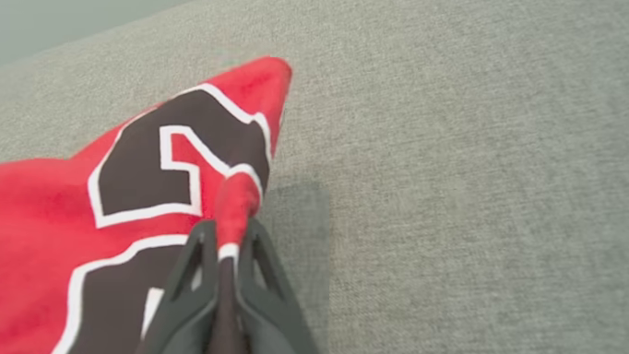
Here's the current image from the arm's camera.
**Question:** I'd like the distance from the camera to the spot at pixel column 429, row 39. Measure in cm. Reply in plain English.
**Answer:** I'd estimate 23.3 cm.

**Question:** Tell me the distance between the camera and the spot at pixel column 503, row 317. Measure in cm. Reply in plain English.
**Answer:** It's 14.2 cm away.

**Question:** From this vantage point, how far off is the spot at pixel column 570, row 162 in cm? Reply in plain English.
**Answer:** I'd estimate 17.3 cm.

**Question:** How much farther than the spot at pixel column 492, row 320 is the spot at pixel column 113, row 103 from the camera in cm? Reply in plain English.
**Answer:** It's 11.6 cm farther away.

**Question:** Under 20 cm from the camera, the spot at pixel column 2, row 213? Reply YES or NO.
**Answer:** YES

**Question:** How far does the spot at pixel column 113, row 103 sit from the spot at pixel column 429, row 39 in cm? Reply in plain English.
**Answer:** About 17.4 cm.

